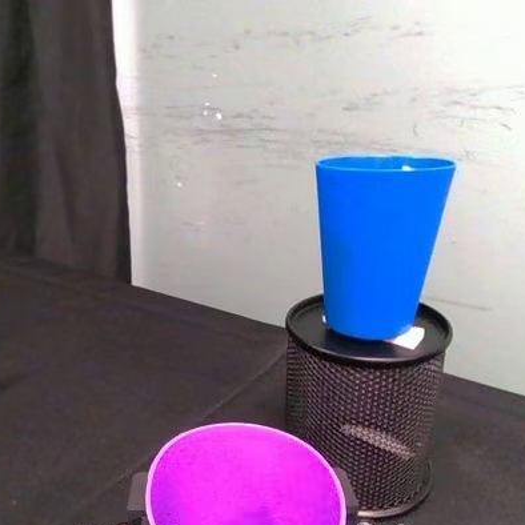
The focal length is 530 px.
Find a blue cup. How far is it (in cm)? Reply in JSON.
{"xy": [383, 247], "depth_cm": 23.2}
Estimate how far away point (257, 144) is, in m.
0.804
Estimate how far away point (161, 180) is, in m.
0.948
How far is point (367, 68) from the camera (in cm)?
67.1
